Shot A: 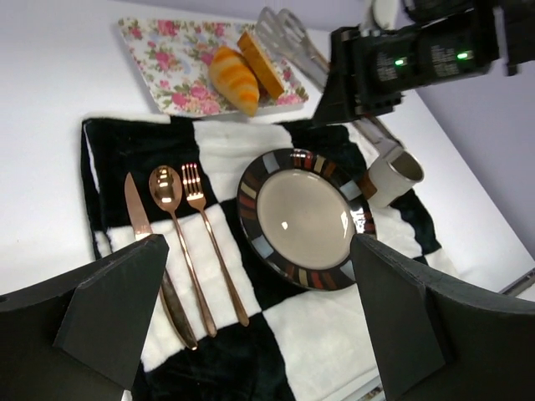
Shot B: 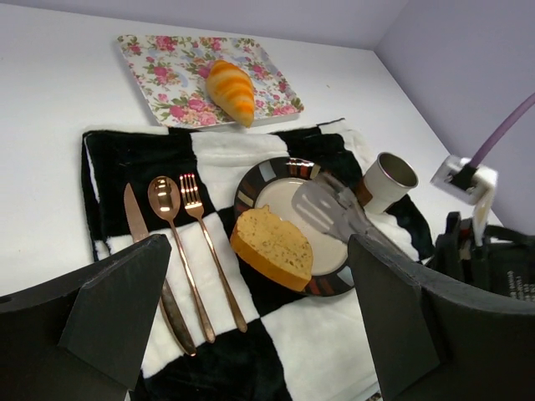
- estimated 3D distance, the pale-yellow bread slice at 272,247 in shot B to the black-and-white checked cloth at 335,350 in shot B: 152 millimetres
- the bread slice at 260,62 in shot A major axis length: 111 millimetres
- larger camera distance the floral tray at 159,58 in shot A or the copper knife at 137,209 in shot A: the floral tray
